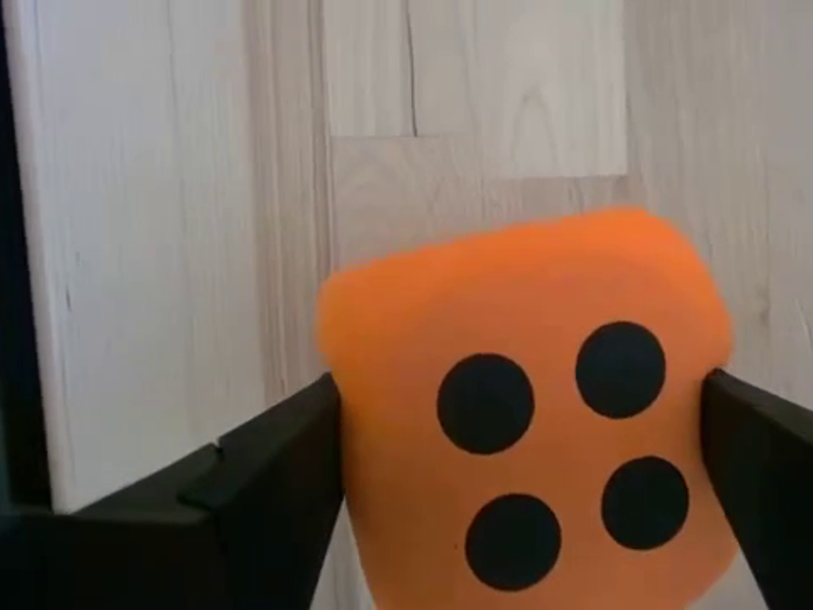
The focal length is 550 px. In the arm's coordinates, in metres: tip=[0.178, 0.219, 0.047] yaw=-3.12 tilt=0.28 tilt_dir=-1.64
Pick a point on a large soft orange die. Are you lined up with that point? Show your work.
Large soft orange die: pixel (524, 341)
Going straight down, the gripper lands at: (532, 399)
Gap right in the picture ≈ -0.003 m
Gap up in the picture ≈ 0.013 m
Picture right, in the arm's axes = (cos(yaw), sin(yaw)) = (cos(-3.12), sin(-3.12)) = (-1.000, -0.022)
Picture up, in the arm's axes = (-sin(yaw), cos(yaw)) = (0.022, -1.000)
Move = gap right · picture right + gap up · picture up = -0.003 · (-1.000, -0.022) + 0.013 · (0.022, -1.000) = (0.003, -0.013) m
New position = tip + move = (0.178, 0.219) + (0.003, -0.013) = (0.181, 0.206) m
Length of the move = √(0.003² + (-0.013)²) = 0.013 m
Lined up (within 0.02 m)? 0.013 < 0.02, so yes
